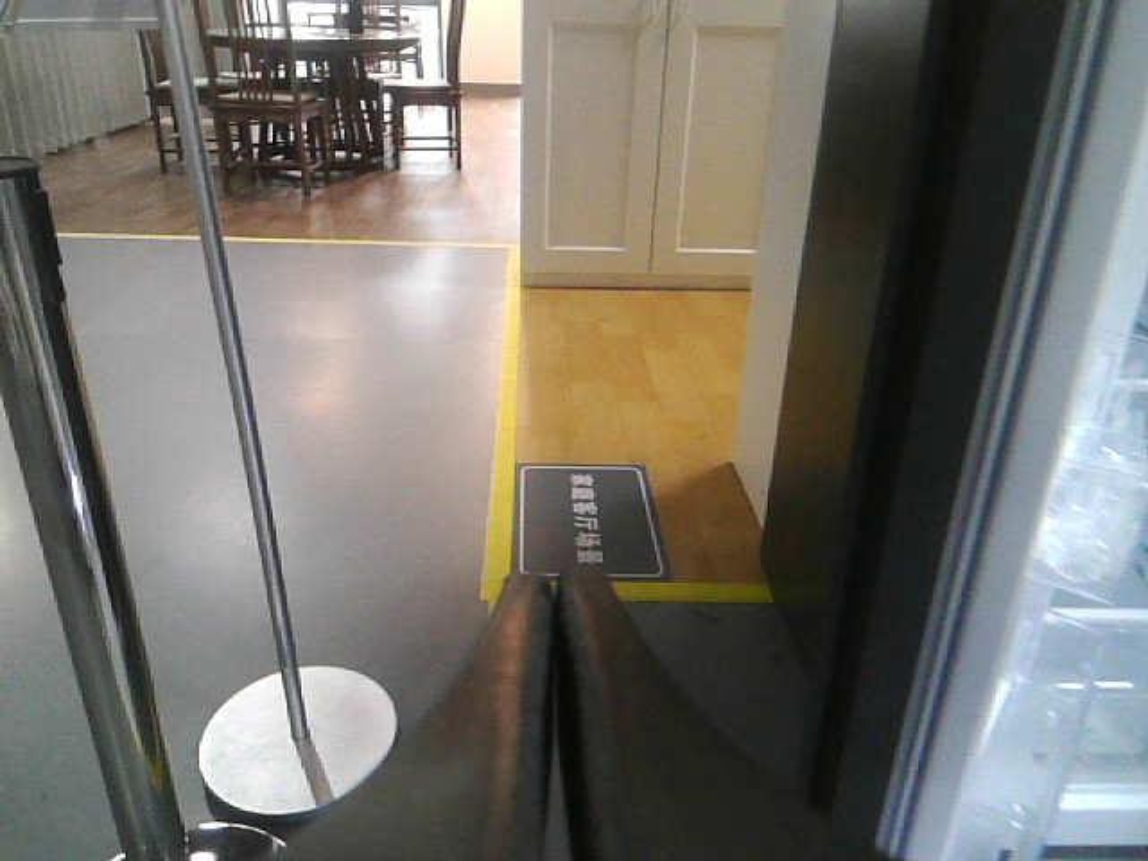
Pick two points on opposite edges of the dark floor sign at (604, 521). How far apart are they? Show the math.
Actual size ~ 29.5 cm
Edges: (518, 520), (659, 523)
Size in the image = sqrt((659 - 518)**2 + (523 - 520)**2) = 141 px
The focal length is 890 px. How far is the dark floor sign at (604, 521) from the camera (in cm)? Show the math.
Depth = focal length * actual size / size in the image = 890 * 29.5 / 141 = 186.2 cm
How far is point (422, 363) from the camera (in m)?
2.607
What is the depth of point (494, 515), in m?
1.863
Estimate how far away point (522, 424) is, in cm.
225.6
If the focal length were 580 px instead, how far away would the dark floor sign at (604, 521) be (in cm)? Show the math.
Depth = focal length * actual size / size in the image = 580 * 29.5 / 141 = 121.3 cm
